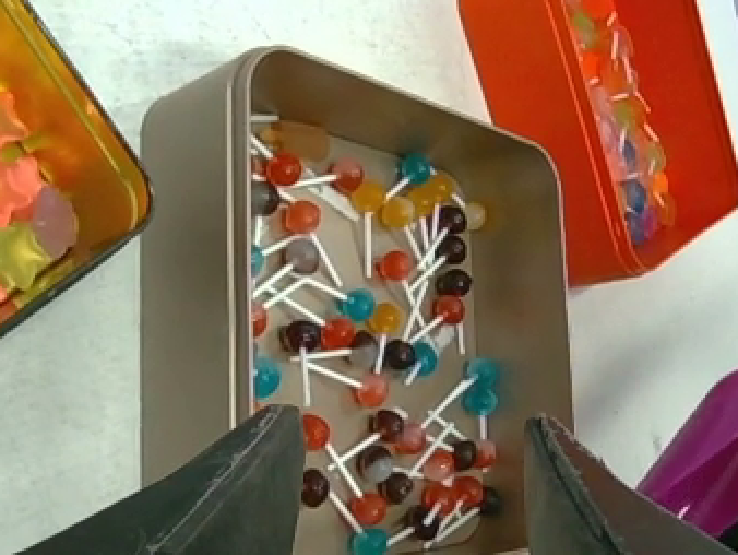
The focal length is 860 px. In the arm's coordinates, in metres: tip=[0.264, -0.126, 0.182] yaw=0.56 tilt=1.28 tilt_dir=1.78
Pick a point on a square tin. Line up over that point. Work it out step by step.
Square tin: at (193, 237)
Where the gripper would land: (8, 471)
Error right in the picture ≈ 0.035 m
Error up in the picture ≈ 0.076 m
Picture right, in the arm's axes = (cos(yaw), sin(yaw)) = (cos(0.56), sin(0.56)) = (0.847, 0.531)
Picture up, in the arm's axes = (-sin(yaw), cos(yaw)) = (-0.531, 0.847)
Move = error right × picture right + error up × picture up = 0.035 × (0.847, 0.531) + 0.076 × (-0.531, 0.847) = (-0.011, 0.083) m
Target = tip + move = (0.264, -0.126) + (-0.011, 0.083) = (0.253, -0.043) m
Length of the move = √((-0.011)² + 0.083²) = 0.084 m
Lined up to begin with (within 0.02 m)? 0.084 ≥ 0.02, so no
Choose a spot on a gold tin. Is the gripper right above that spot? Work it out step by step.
Gold tin: at (105, 149)
Where the gripper would land: (8, 471)
Error right in the picture ≈ -0.003 m
Error up in the picture ≈ 0.089 m
Picture right, in the arm's axes = (cos(yaw), sin(yaw)) = (cos(0.56), sin(0.56)) = (0.847, 0.531)
Picture up, in the arm's axes = (-sin(yaw), cos(yaw)) = (-0.531, 0.847)
Move = error right × picture right + error up × picture up = -0.003 × (0.847, 0.531) + 0.089 × (-0.531, 0.847) = (-0.050, 0.074) m
Target = tip + move = (0.264, -0.126) + (-0.050, 0.074) = (0.214, -0.052) m
Length of the move = √((-0.050)² + 0.074²) = 0.089 m
Lined up (within 0.02 m)? 0.089 ≥ 0.02, so no
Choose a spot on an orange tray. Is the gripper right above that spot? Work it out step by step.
Orange tray: at (509, 38)
Where the gripper would land: (8, 471)
Error right in the picture ≈ 0.210 m
Error up in the picture ≈ 0.234 m
Picture right, in the arm's axes = (cos(yaw), sin(yaw)) = (cos(0.56), sin(0.56)) = (0.847, 0.531)
Picture up, in the arm's axes = (-sin(yaw), cos(yaw)) = (-0.531, 0.847)
Move = error right × picture right + error up × picture up = 0.210 × (0.847, 0.531) + 0.234 × (-0.531, 0.847) = (0.054, 0.310) m
Target = tip + move = (0.264, -0.126) + (0.054, 0.310) = (0.318, 0.184) m
Length of the move = √(0.054² + 0.310²) = 0.315 m
Lined up (within 0.02 m)? 0.315 ≥ 0.02, so no
